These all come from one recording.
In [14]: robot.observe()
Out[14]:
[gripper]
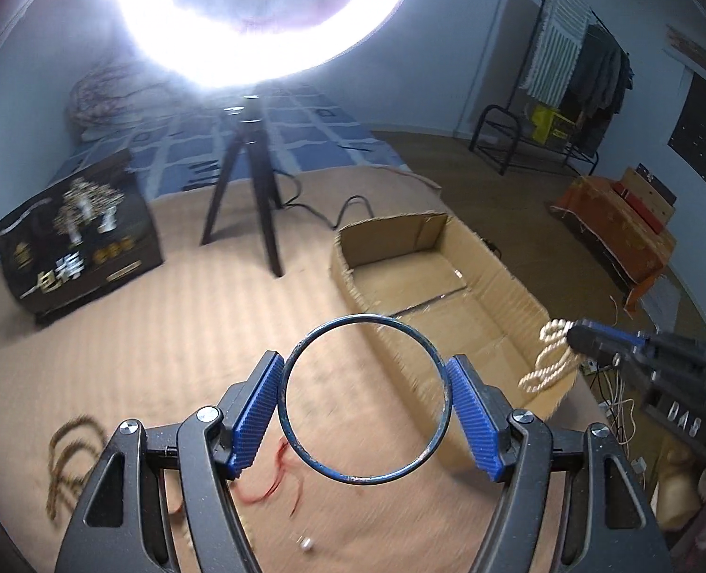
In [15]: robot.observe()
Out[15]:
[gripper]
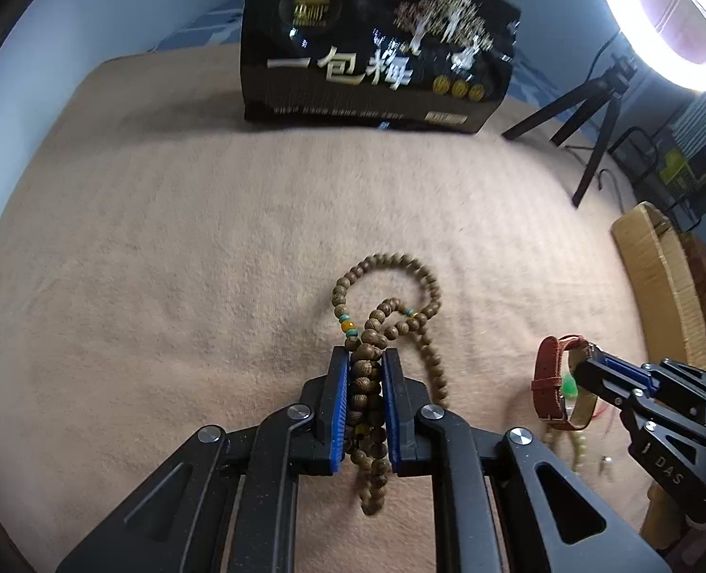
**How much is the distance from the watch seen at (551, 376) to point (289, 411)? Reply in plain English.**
Just about 0.133 m.

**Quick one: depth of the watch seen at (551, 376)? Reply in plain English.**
It's roughly 0.124 m from the lens.

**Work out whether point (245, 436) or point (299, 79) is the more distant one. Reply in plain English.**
That's point (299, 79).

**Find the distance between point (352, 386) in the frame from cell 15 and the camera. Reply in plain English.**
Roughly 0.110 m.

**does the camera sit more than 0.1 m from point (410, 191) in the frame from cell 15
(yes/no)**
yes

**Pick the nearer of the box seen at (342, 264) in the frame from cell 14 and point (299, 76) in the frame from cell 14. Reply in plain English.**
It looks like the box seen at (342, 264) in the frame from cell 14 is nearer.

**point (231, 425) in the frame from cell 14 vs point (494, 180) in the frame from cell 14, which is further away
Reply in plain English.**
That would be point (494, 180) in the frame from cell 14.

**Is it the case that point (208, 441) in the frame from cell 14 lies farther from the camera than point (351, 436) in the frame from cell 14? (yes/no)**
no

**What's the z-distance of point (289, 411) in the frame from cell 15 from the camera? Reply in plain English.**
The depth is 0.080 m.

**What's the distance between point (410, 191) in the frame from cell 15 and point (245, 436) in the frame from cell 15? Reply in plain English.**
Approximately 0.186 m.

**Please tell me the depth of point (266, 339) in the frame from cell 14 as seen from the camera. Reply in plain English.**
Estimated at 0.275 m.

